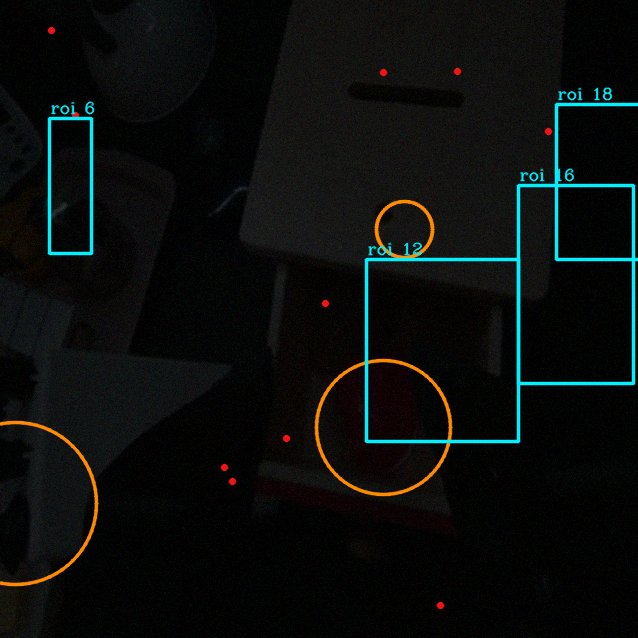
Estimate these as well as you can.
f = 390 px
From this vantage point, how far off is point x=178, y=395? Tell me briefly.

Maybe 0.241m.

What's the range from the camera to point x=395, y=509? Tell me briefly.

About 0.194m.

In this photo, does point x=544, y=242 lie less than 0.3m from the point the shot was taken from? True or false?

true

